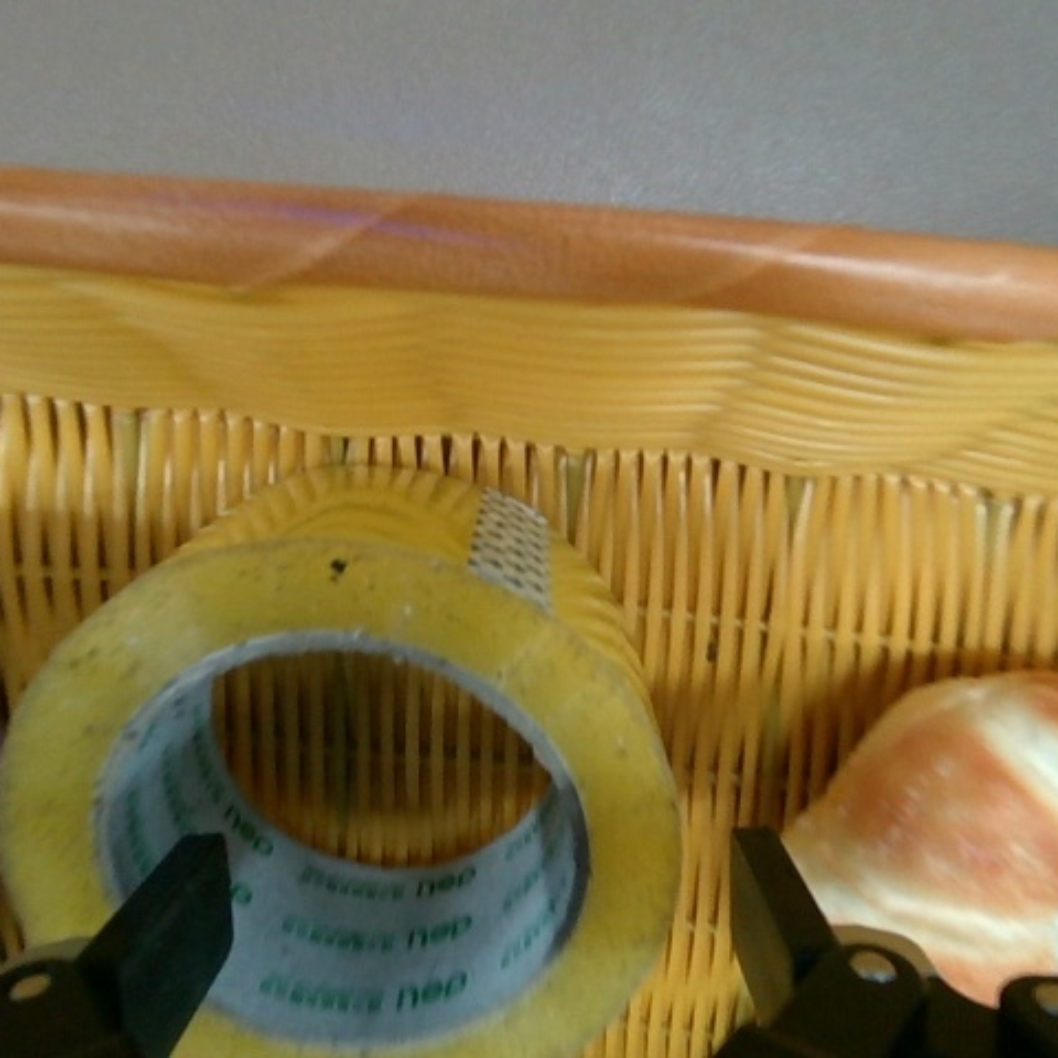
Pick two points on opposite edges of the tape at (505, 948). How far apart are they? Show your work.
True size ~ 10.6 cm
Edge pixels: (0, 766), (663, 760)
Size in pixels = sqrt((663 - 0)**2 + (766 - 760)**2) = 663 px
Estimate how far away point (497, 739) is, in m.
0.188
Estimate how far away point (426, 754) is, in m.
0.189
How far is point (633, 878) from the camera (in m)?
0.141
